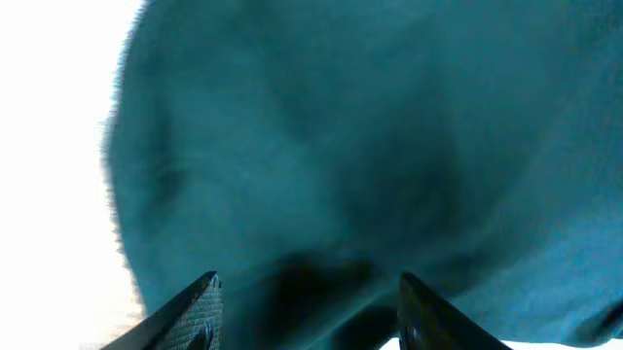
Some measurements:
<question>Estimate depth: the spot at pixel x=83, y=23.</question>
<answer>About 105 millimetres.</answer>
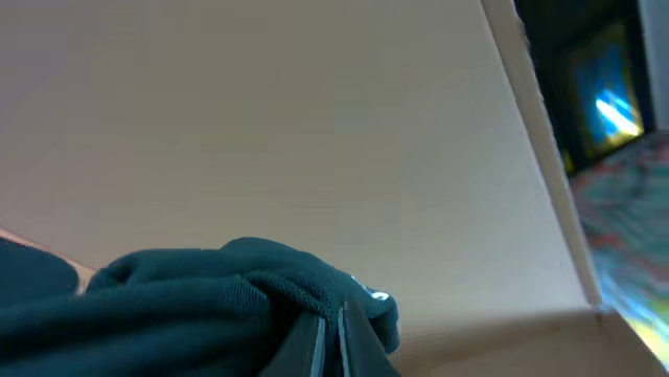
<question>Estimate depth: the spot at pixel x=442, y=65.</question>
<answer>About 446 millimetres.</answer>
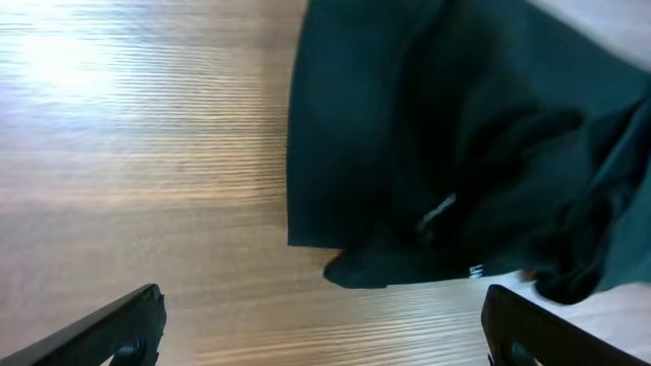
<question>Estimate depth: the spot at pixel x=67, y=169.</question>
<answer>About 196 millimetres.</answer>
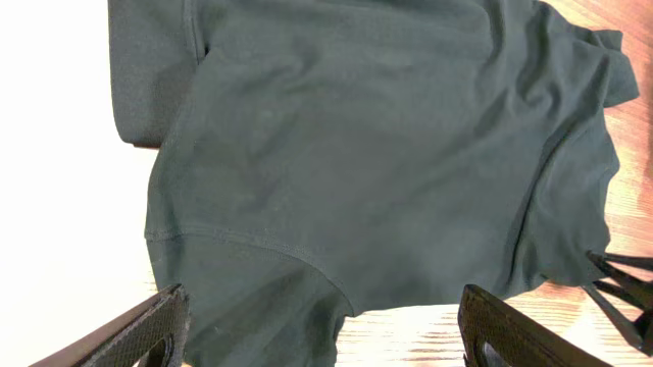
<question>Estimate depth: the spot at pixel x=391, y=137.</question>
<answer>About 332 millimetres.</answer>
